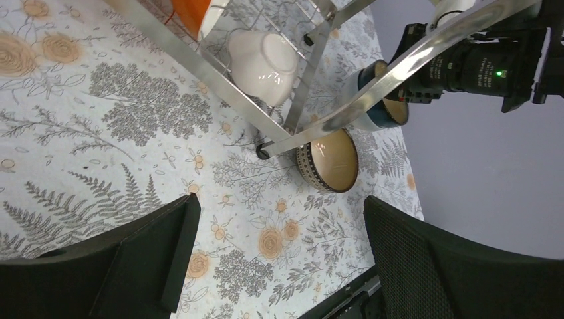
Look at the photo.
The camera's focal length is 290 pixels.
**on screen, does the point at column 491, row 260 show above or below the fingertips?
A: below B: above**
A

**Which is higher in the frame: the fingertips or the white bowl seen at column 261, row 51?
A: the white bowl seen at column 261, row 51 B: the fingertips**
A

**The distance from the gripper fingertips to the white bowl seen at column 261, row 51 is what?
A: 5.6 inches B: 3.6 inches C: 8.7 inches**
C

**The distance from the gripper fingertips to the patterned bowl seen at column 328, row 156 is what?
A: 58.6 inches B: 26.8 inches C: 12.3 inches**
C

